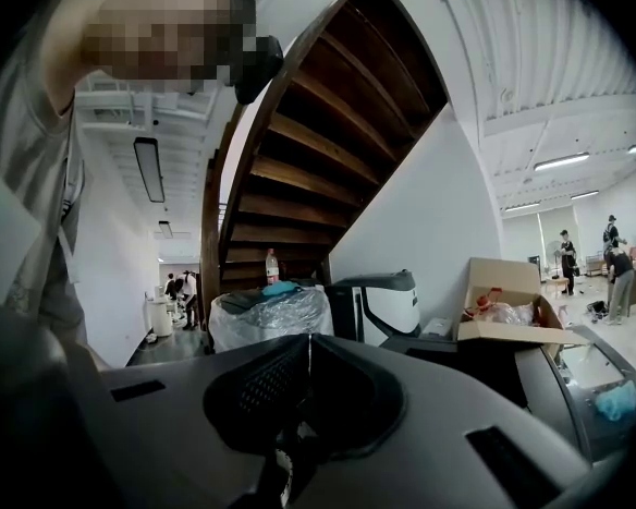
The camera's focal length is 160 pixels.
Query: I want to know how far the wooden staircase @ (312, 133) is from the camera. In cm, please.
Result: The depth is 91.4 cm.
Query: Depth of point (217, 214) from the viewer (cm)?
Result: Roughly 132.6 cm.
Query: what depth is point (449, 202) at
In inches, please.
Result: The depth is 45.0 in.
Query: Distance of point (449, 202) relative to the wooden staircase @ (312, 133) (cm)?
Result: Roughly 119.4 cm.
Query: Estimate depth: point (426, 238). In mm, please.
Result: Depth: 1294 mm.
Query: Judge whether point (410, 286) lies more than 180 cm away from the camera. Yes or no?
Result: No.
